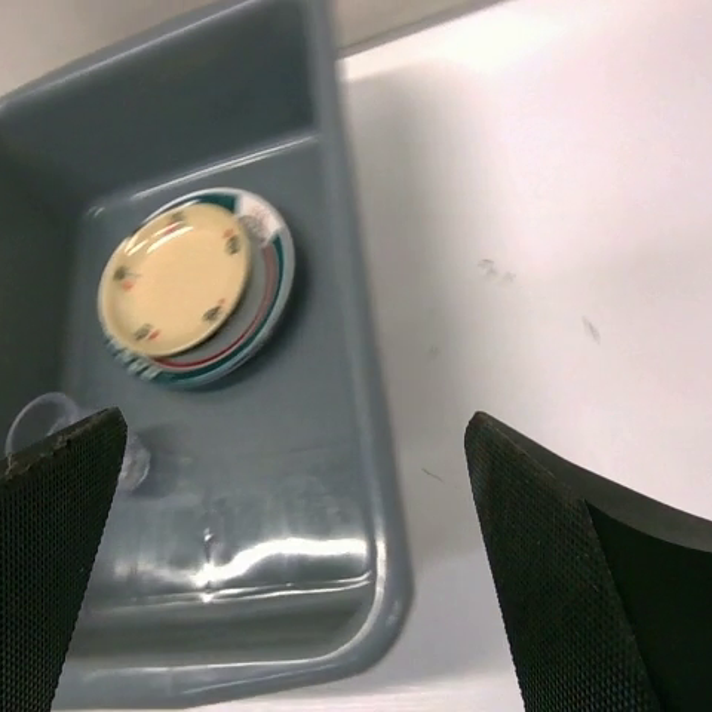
How far must the fingertips go to be at the tan plate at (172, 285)? (in cm) Estimated at 42.4 centimeters.
